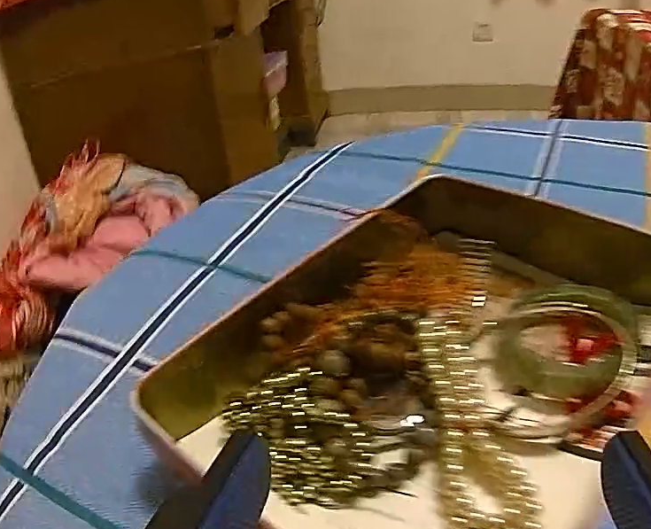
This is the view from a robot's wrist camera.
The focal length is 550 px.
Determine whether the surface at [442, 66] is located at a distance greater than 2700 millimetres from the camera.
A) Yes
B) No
B) No
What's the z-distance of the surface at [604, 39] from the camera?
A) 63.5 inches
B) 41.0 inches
B) 41.0 inches
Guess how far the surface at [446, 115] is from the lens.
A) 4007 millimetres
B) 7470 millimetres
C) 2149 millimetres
C) 2149 millimetres
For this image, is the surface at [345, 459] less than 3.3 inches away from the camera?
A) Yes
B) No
B) No
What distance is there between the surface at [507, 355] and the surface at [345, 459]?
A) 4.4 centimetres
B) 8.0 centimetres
B) 8.0 centimetres
